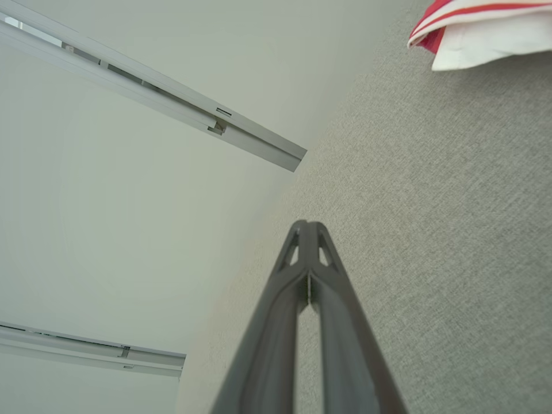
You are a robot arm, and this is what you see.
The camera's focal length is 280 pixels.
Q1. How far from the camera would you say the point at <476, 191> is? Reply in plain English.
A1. Looking through the camera, the point at <476, 191> is about 15.2 cm away.

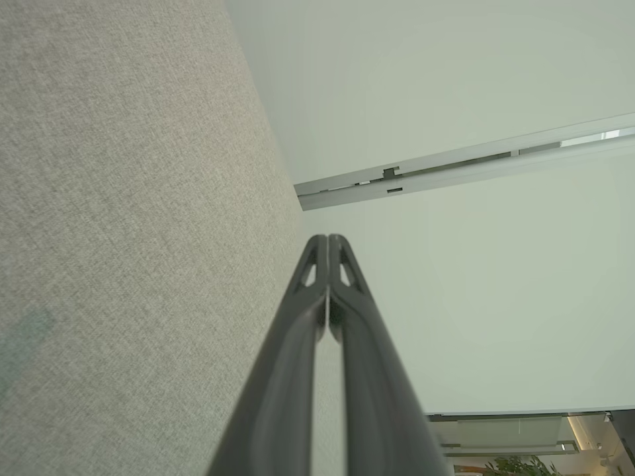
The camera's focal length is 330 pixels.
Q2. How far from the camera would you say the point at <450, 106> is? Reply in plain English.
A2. Looking through the camera, the point at <450, 106> is about 61.2 cm away.

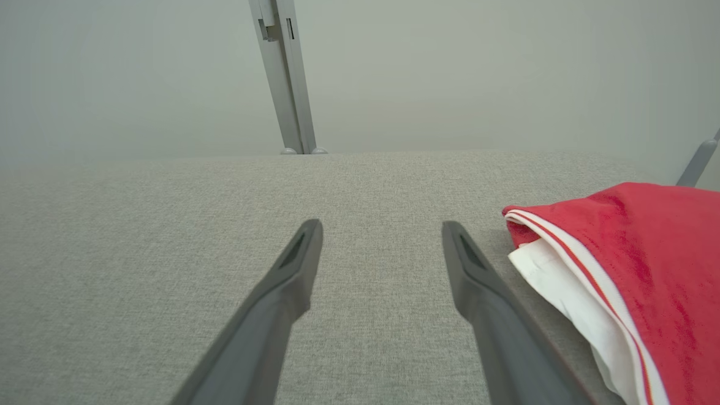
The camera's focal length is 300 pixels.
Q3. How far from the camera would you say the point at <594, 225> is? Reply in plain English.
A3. Looking through the camera, the point at <594, 225> is about 18.2 cm away.

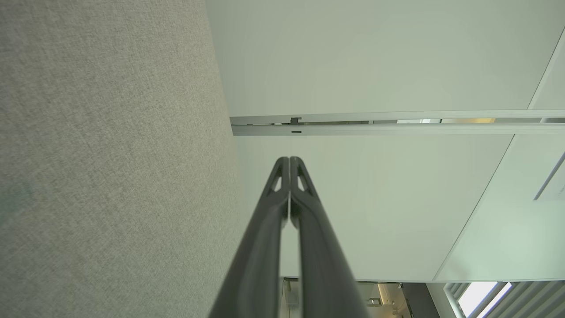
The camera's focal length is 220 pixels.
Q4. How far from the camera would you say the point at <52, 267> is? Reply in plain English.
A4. Looking through the camera, the point at <52, 267> is about 12.2 cm away.

